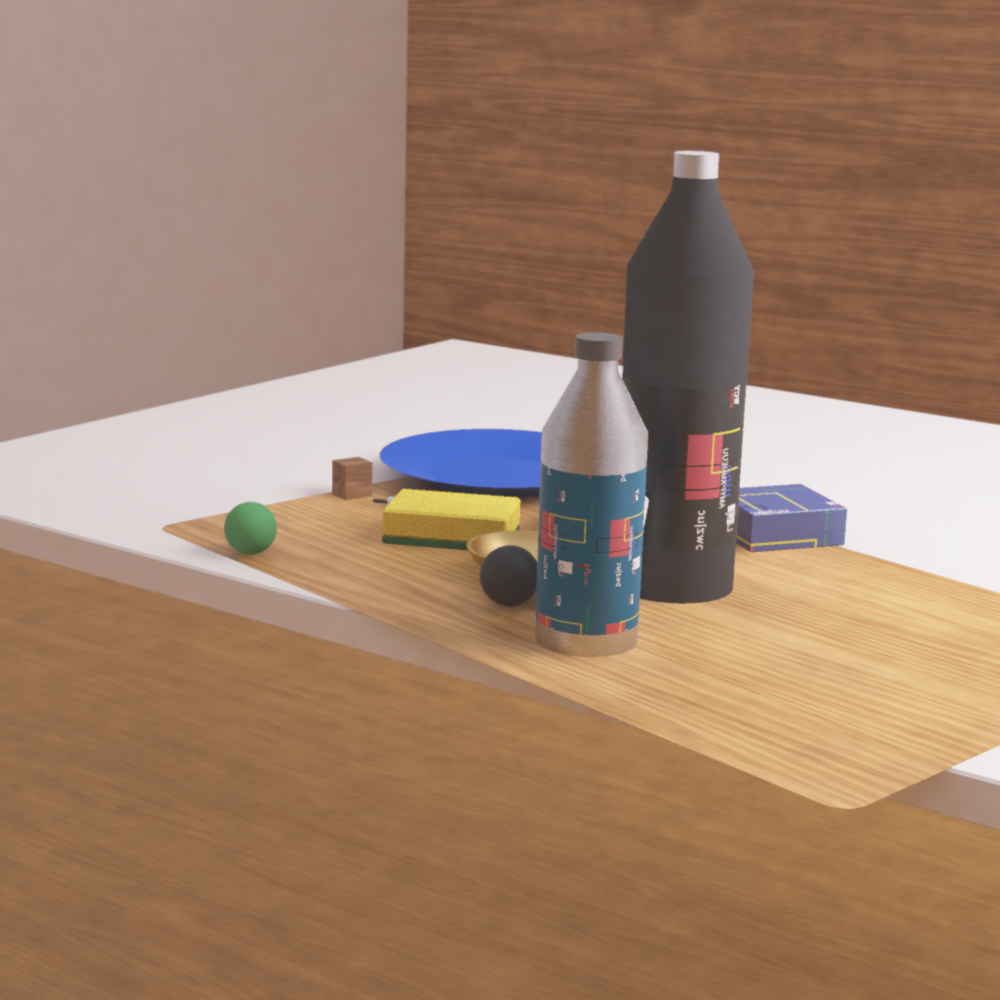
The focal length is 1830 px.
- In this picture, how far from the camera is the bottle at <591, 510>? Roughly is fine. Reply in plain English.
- That's 1.2 metres.
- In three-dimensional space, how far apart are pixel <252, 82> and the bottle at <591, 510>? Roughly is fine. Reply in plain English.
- Around 3.8 metres.
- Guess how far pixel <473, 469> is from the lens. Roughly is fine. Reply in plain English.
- That's 1.6 metres.
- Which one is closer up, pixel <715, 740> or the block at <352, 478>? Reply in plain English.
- It looks like pixel <715, 740> is nearer.
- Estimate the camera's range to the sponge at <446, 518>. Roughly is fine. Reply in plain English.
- The sponge at <446, 518> sits about 1.4 metres away.
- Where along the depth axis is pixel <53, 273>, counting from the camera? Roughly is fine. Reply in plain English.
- Maybe 4.3 metres.
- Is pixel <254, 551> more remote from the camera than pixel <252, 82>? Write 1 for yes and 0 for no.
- 0
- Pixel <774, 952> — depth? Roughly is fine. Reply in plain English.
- Estimated at 2.1 metres.
